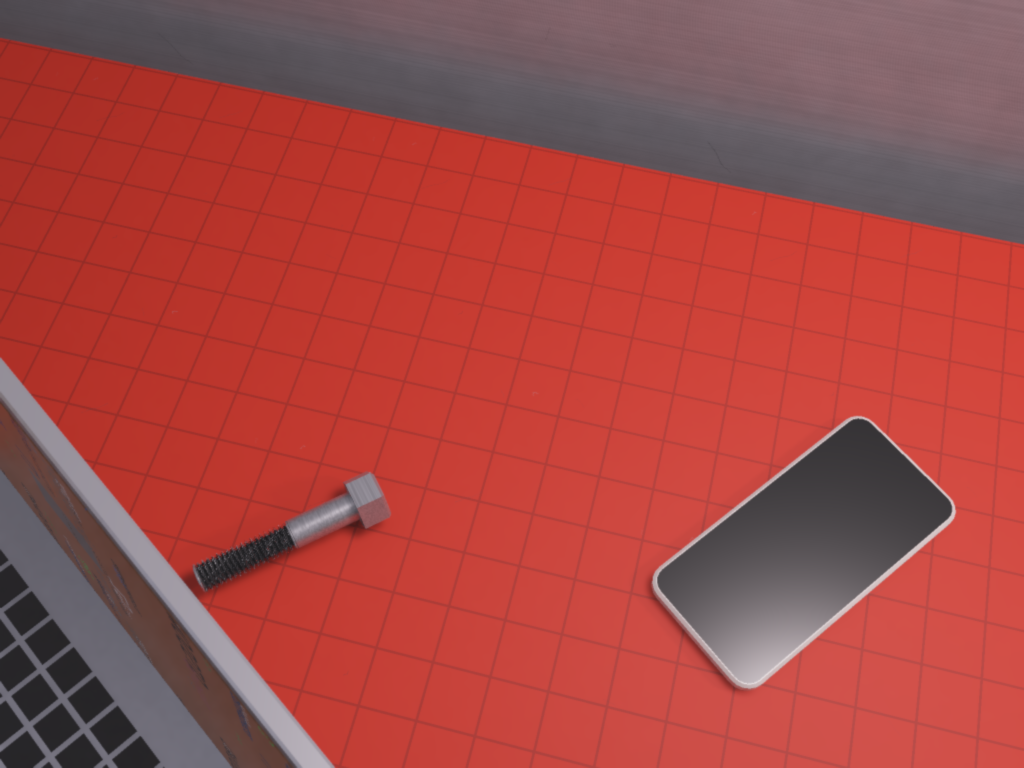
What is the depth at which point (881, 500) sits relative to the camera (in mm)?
606

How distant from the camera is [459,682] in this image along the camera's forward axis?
571mm

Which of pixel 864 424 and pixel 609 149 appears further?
pixel 609 149

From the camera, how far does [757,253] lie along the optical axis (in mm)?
686

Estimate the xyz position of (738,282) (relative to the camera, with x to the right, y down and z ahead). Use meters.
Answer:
(0.132, -0.059, 0.677)

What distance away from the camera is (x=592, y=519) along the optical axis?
0.610 meters

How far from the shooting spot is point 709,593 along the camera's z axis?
583mm

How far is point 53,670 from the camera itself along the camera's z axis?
0.561 meters

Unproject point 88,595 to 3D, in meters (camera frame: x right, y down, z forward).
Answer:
(-0.210, 0.105, 0.579)

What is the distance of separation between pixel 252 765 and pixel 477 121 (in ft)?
1.572

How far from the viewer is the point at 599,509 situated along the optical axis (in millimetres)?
613

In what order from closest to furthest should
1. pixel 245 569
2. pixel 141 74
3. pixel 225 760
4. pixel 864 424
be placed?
1. pixel 225 760
2. pixel 245 569
3. pixel 864 424
4. pixel 141 74

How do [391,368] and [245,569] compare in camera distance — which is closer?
[245,569]

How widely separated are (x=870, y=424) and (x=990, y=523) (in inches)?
3.10

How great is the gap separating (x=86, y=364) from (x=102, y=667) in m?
0.177

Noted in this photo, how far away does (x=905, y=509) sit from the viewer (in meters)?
0.604

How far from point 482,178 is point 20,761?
0.404 meters
